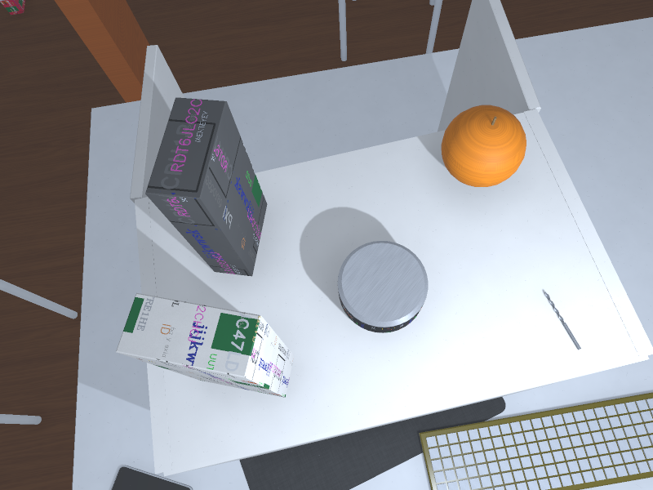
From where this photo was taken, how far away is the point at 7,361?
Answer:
174.3 centimetres
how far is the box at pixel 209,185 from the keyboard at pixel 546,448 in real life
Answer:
77.8 centimetres
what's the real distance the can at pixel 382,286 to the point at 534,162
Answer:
23.2 centimetres
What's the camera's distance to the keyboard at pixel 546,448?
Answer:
81.7 centimetres
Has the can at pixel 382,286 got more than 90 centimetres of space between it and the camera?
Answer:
no
